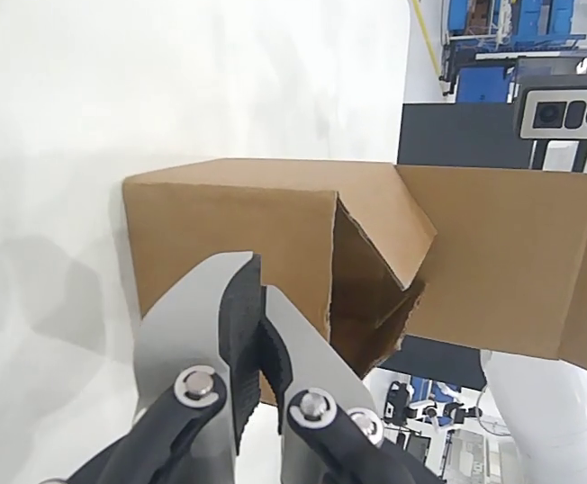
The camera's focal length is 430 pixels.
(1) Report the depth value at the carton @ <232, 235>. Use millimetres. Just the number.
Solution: 147
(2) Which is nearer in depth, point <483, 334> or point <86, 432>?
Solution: point <86, 432>
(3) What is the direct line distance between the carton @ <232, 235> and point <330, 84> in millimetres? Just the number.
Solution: 250
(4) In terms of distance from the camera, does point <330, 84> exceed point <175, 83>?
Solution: yep
